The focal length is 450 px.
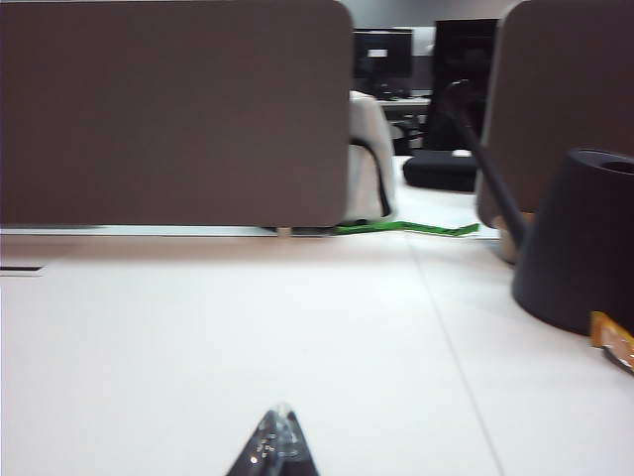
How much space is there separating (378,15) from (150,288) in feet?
14.424

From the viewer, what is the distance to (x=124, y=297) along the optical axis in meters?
0.540

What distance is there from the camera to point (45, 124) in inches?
25.95

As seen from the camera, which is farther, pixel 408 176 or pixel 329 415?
pixel 408 176

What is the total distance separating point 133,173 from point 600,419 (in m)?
0.649

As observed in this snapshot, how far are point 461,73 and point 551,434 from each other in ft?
9.726

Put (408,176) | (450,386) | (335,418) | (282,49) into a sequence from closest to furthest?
(335,418) < (450,386) < (282,49) < (408,176)

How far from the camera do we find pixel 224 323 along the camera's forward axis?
1.592 ft

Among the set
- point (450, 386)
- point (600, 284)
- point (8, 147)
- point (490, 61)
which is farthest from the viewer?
point (490, 61)

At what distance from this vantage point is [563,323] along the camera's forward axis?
47.4 cm

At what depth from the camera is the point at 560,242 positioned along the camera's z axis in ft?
1.547

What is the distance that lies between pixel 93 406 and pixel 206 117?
420 mm

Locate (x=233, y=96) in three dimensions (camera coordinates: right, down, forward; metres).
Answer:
(-0.127, -0.198, 0.640)

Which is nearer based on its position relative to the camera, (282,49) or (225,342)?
(225,342)

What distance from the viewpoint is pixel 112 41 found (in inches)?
24.27

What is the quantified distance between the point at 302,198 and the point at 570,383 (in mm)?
432

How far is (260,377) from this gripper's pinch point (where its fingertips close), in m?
0.321

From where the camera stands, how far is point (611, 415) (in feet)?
1.174

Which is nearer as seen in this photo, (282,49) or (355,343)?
(355,343)

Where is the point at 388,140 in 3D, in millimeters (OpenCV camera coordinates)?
(114, -166, 779)

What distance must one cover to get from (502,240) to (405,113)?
3240 millimetres

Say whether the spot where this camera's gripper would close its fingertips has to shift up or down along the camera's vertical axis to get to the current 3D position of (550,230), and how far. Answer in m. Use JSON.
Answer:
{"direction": "up", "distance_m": 0.044}

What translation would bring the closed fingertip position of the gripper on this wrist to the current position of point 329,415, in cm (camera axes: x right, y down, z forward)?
(1.4, 10.4, 26.2)

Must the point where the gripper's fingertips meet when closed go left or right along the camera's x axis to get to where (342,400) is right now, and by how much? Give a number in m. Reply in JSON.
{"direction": "right", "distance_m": 0.025}

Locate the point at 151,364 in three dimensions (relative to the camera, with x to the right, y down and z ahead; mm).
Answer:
(-159, 118, 419)

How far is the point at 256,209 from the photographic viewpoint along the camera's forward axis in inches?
27.72

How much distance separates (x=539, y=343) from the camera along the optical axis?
453 mm
